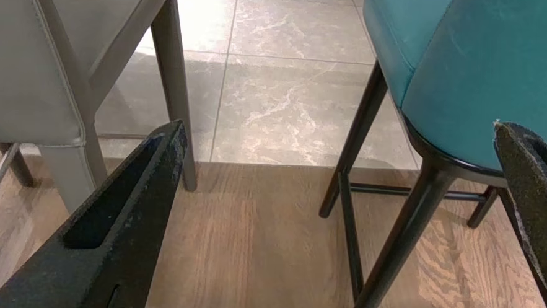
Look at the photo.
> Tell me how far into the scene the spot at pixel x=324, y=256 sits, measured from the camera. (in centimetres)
Around 92.2 cm.
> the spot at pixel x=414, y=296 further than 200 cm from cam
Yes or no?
no
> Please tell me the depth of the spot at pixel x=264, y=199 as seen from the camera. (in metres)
It's about 1.034 m away.
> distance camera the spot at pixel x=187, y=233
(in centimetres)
Its depth is about 95.2 cm.
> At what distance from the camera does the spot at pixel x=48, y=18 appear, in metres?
0.314 m, roughly.
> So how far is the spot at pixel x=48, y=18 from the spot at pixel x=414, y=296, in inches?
Roughly 32.9 in in a straight line.
